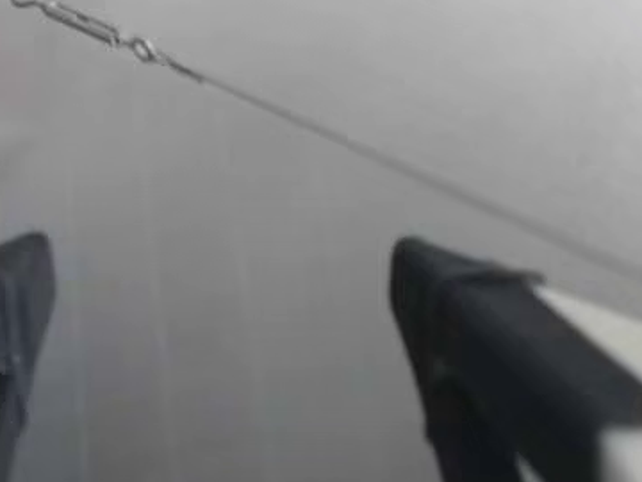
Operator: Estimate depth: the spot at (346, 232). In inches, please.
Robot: 24.0 in.
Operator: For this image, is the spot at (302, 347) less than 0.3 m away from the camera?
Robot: No.
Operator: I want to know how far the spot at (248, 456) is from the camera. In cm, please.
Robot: 56.8 cm.
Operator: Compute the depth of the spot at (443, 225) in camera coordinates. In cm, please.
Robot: 59.5 cm.
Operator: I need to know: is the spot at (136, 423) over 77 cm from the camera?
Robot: No.
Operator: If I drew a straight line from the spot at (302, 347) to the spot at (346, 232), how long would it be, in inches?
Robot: 2.7 in.
